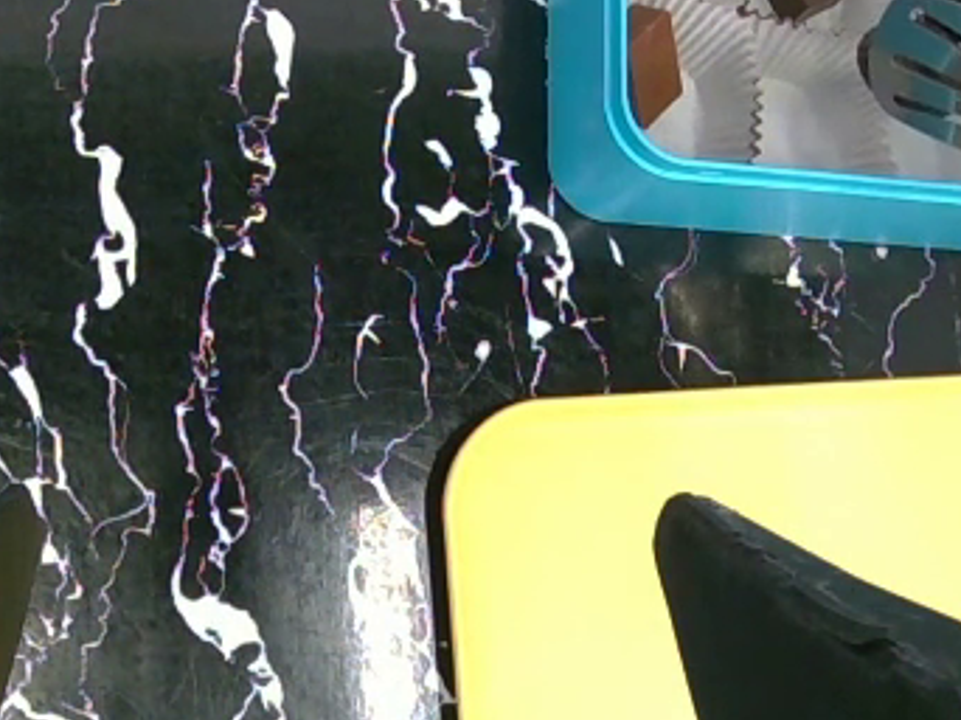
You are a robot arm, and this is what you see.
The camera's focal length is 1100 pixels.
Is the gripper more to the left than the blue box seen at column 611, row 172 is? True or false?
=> true
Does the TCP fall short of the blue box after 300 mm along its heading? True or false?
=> false
